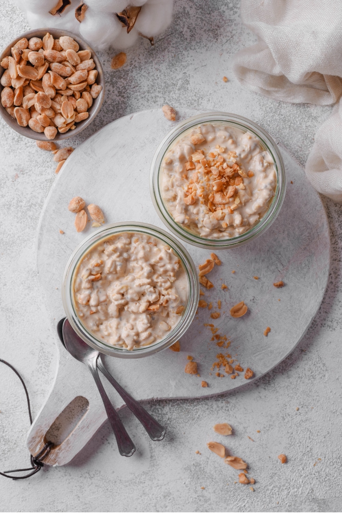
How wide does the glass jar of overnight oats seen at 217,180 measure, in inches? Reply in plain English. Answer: Just about 4.3 in.
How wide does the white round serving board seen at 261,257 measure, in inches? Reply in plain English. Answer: Just about 10.3 in.
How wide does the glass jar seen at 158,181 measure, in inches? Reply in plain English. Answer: Just about 4.4 in.
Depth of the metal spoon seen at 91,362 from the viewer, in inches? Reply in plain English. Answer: About 18.5 in from the camera.
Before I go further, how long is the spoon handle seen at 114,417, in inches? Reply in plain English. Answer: About 3.6 in.
